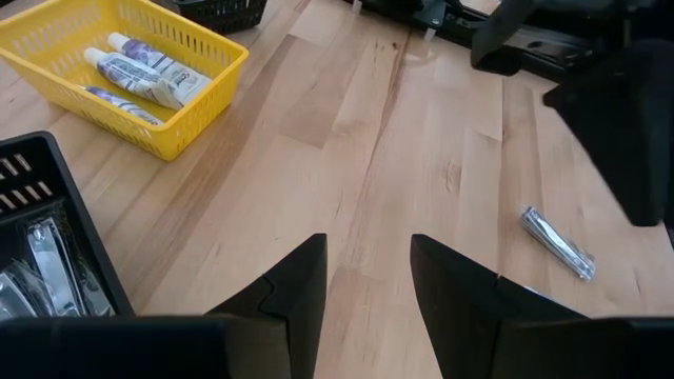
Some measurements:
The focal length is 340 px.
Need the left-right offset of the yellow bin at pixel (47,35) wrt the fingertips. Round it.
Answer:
24 cm to the left
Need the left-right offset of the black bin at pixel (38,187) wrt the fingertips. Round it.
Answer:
21 cm to the left
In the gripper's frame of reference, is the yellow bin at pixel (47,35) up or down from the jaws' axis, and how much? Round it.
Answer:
8 cm up
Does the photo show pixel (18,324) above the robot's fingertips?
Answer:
no
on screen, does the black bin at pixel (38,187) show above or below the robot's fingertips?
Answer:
above
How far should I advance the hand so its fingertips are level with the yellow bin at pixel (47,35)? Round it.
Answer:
around 20 cm
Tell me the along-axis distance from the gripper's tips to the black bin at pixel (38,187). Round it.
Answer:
around 12 cm
